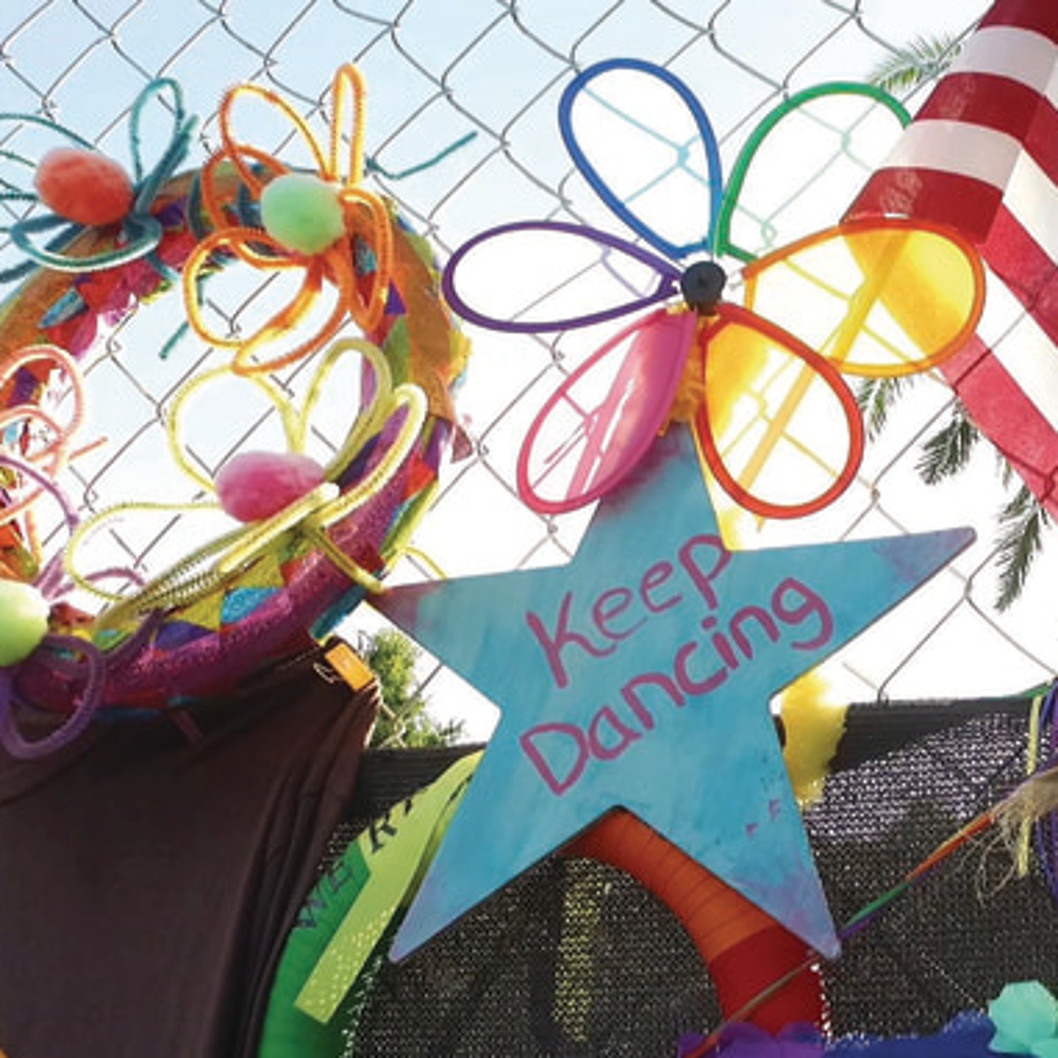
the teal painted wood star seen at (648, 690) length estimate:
0.311m
